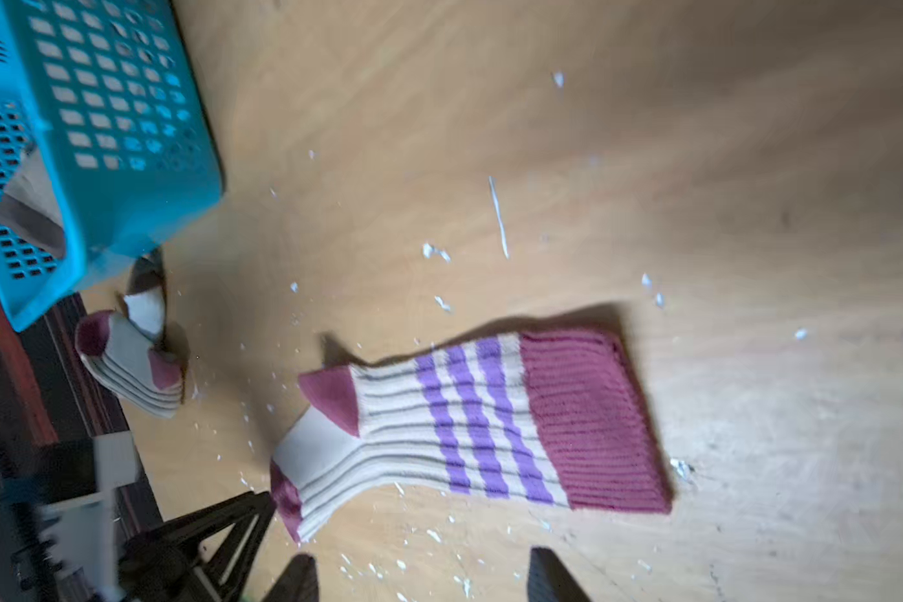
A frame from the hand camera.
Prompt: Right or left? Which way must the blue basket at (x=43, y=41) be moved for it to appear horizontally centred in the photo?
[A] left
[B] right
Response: B

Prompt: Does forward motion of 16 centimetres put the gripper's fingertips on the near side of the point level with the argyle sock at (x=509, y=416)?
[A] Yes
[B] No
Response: B

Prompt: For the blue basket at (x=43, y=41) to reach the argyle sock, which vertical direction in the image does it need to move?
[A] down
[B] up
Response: A

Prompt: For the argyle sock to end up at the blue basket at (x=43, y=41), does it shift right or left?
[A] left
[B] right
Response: A

